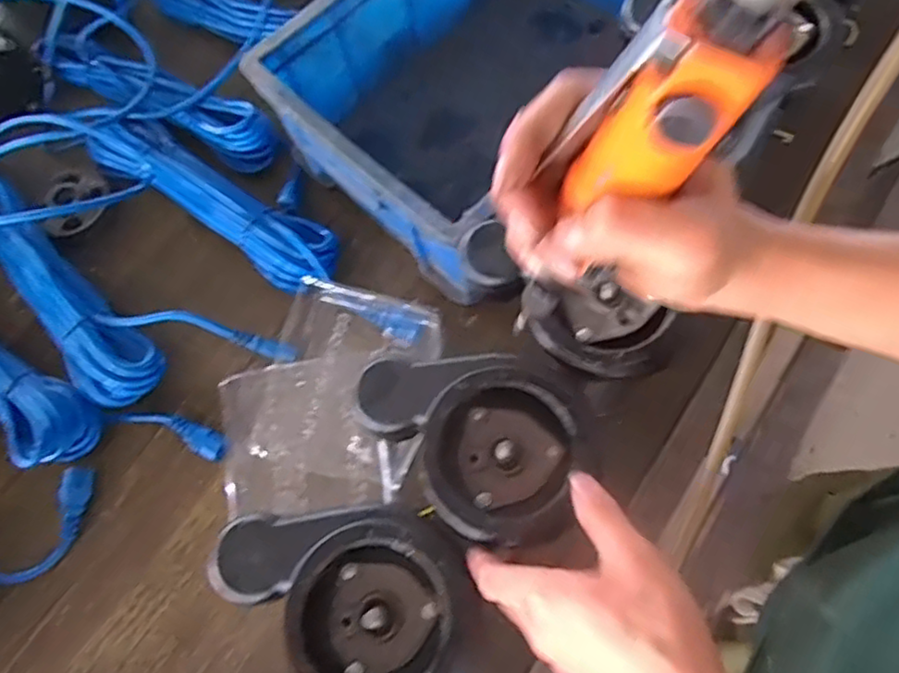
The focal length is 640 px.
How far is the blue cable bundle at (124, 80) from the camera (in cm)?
75.3
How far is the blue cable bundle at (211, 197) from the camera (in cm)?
70.0
